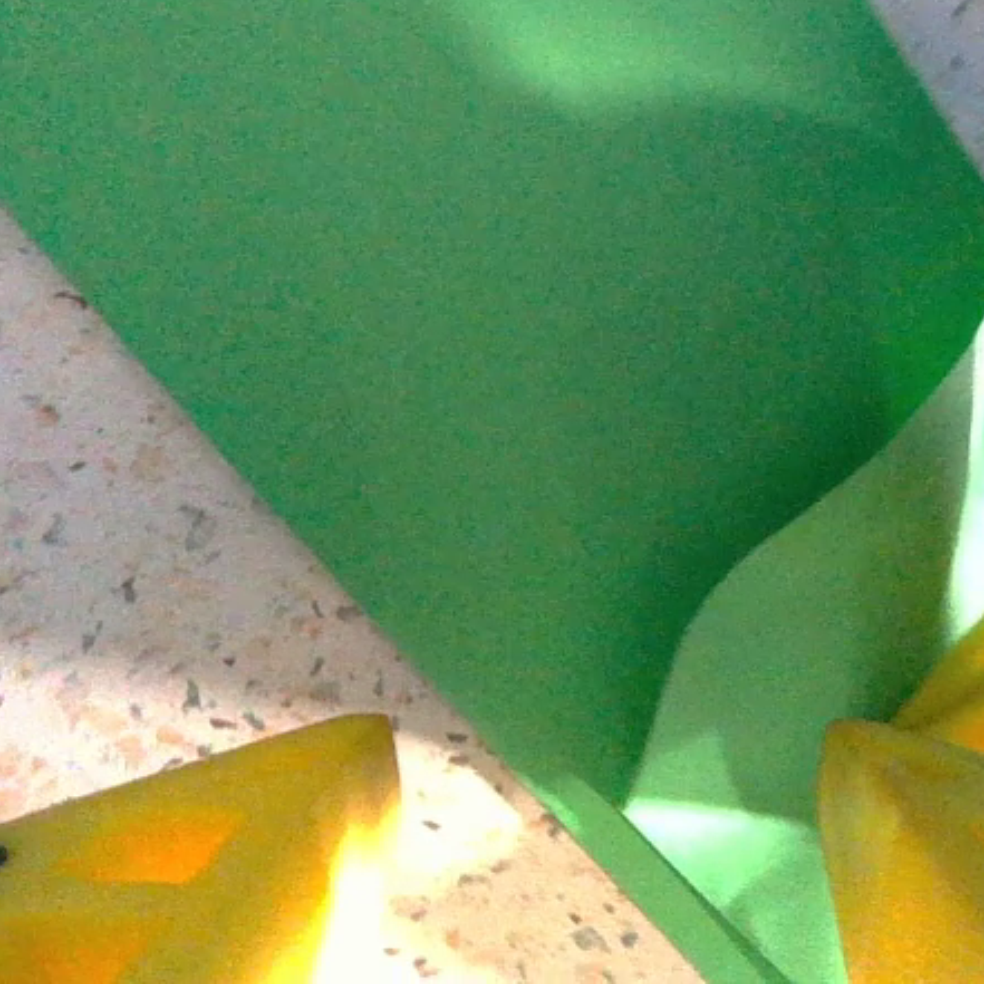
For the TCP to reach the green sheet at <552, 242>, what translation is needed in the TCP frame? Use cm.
That's 0.7 centimeters to the left, 4.7 centimeters up and 3.7 centimeters forward.

